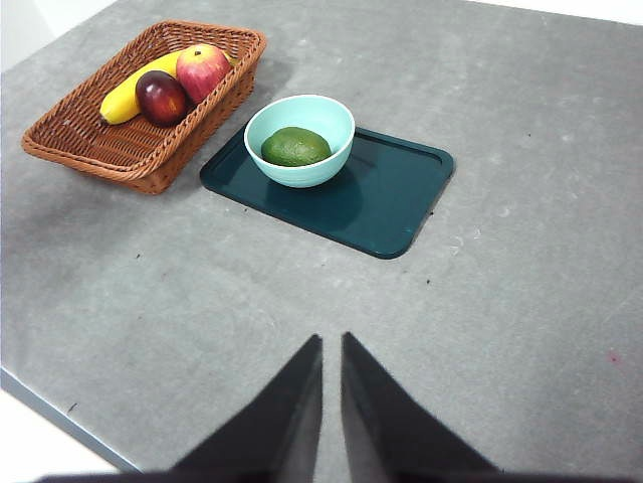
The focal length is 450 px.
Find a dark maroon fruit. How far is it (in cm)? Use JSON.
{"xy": [162, 98], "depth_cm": 55.9}
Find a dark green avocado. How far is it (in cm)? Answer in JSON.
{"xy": [296, 148], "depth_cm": 48.1}
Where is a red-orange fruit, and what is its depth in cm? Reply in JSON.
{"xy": [202, 70], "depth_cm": 56.0}
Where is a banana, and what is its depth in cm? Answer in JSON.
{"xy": [129, 93], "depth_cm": 58.2}
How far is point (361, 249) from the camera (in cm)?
45.4
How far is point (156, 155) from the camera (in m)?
0.485
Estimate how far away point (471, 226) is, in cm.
46.2
